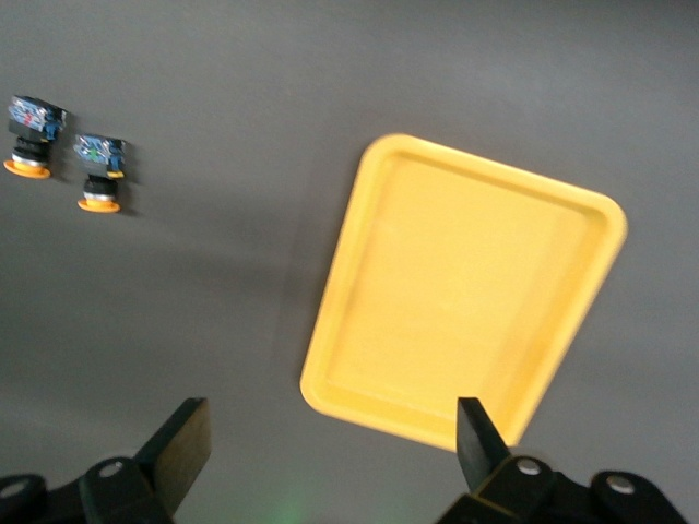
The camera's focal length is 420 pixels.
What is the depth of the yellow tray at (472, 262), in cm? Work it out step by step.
True size ≈ 27.0 cm
Edge pixels: (332, 264), (573, 337)
Size in the image = √((573 − 332)² + (337 − 264)²) = 252 px
Distance = focal length × true size / size in the image = 420 × 27.0 / 252 = 45.0 cm
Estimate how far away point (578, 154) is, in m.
0.415
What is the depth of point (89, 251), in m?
0.501
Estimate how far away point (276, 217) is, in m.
0.465
